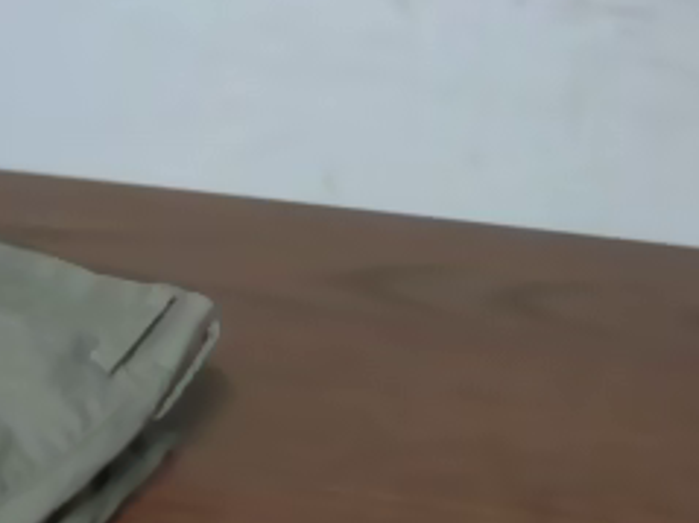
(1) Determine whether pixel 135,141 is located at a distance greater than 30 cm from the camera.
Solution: yes
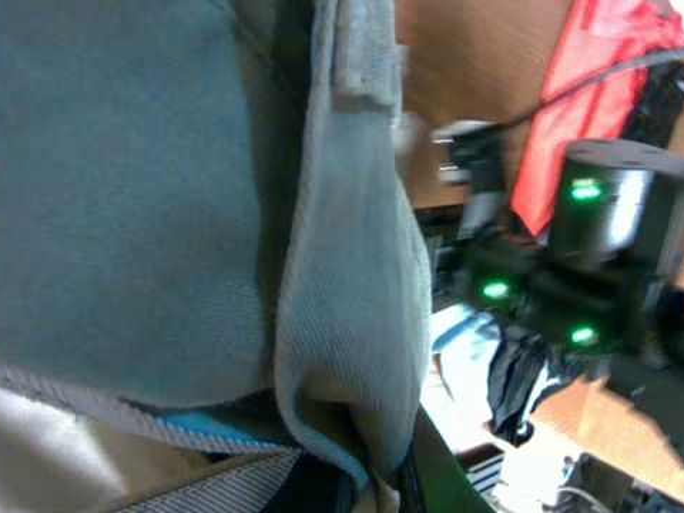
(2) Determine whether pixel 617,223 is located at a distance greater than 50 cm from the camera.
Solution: no
